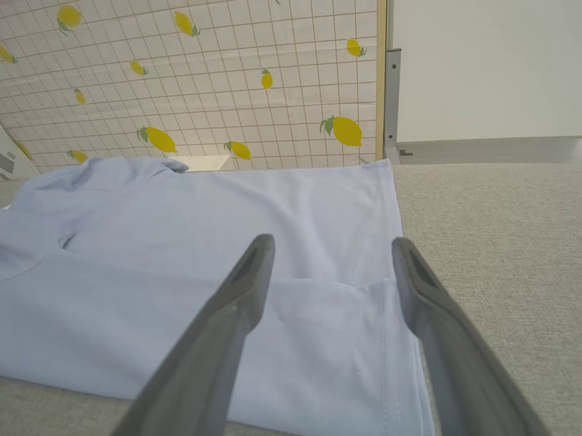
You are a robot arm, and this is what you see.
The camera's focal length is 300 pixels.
> How much distance lies between the hem at (401, 363) and the spot at pixel (183, 115), point to point? Give it in cm. Round it. Use a full sentence.
The hem at (401, 363) and the spot at pixel (183, 115) are 92 cm apart.
> When you look at this picture and think about how far things are from the camera, which would you say is nearer, the hem at (401, 363) or the lemon-patterned tiled wall at (207, 79)? Use a full sentence.
Comparing how far the hem at (401, 363) and the lemon-patterned tiled wall at (207, 79) are from the camera, the nearer is the hem.
> Is the spot at pixel (402, 118) at a shallower depth than the spot at pixel (367, 51)?
no
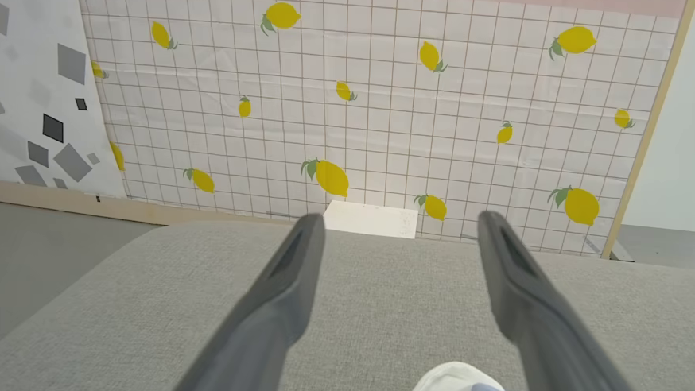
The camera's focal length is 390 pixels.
> How much distance lies between the spot at pixel (665, 244) and the spot at pixel (466, 116), point to point? Give it in cm. Round it. Use a full sentence.
The spot at pixel (665, 244) and the spot at pixel (466, 116) are 74 cm apart.
> When you look at this picture and think about how far things are from the camera, which would you say is nearer, the spot at pixel (56, 233) or the spot at pixel (466, 116)? Use a full sentence.
Comparing how far the spot at pixel (56, 233) and the spot at pixel (466, 116) are from the camera, the nearer is the spot at pixel (466, 116).
> Is the spot at pixel (203, 35) at a shallower depth than the spot at pixel (165, 180)?
yes
